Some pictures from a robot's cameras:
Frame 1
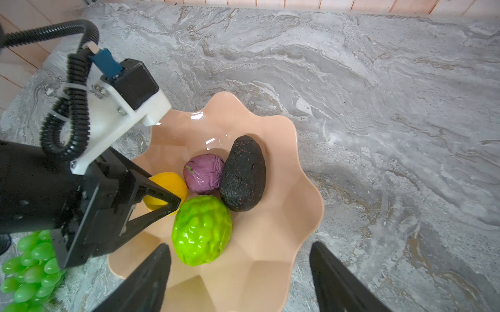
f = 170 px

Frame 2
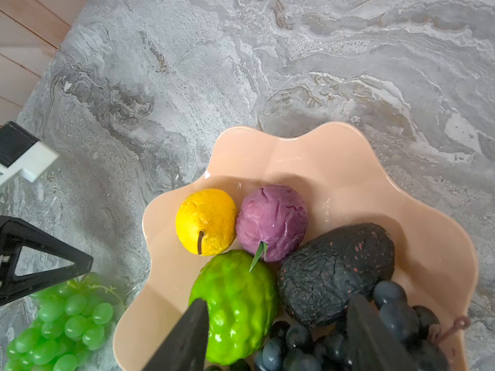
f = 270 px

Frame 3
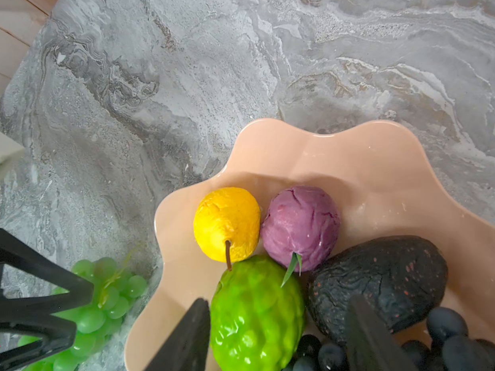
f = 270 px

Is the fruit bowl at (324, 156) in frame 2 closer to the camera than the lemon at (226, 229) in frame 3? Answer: no
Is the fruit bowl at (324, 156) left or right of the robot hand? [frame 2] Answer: right
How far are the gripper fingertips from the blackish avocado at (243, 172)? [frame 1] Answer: about 4.6 inches
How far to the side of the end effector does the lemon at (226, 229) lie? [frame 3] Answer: left 1.1 inches
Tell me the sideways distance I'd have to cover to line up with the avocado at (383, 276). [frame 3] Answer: right 2.5 inches
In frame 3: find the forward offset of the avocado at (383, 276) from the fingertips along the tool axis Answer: about 1.8 inches
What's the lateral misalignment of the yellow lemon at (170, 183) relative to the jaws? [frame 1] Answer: left 3.2 inches
